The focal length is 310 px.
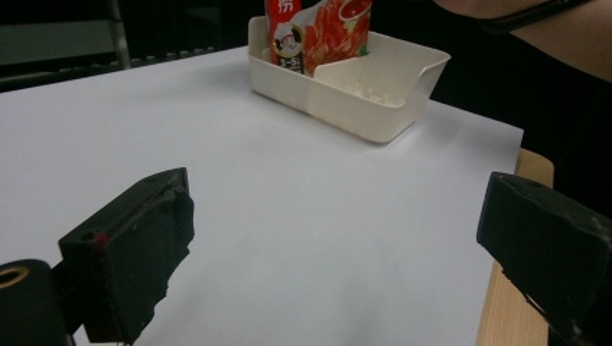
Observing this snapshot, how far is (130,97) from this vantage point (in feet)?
1.240

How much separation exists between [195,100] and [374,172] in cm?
24.1

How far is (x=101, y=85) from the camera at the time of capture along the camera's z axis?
1.292ft

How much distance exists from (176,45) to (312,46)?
7.768ft

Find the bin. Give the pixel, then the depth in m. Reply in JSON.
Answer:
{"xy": [361, 108], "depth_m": 0.343}

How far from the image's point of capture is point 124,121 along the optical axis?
0.331 m

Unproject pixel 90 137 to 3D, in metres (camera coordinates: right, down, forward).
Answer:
(-0.208, -0.034, 0.299)

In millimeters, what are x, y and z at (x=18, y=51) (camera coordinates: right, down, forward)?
(-1223, -520, 1323)

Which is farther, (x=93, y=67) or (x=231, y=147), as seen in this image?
(x=93, y=67)

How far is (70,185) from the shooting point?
0.245 metres

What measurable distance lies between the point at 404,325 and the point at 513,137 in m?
0.366

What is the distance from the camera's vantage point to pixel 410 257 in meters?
0.232

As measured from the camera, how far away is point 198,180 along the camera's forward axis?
0.887ft

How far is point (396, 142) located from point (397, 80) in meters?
0.108

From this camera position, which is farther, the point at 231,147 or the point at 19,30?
the point at 19,30

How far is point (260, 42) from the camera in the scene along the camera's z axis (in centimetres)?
42.1

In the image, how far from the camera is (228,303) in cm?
18.4
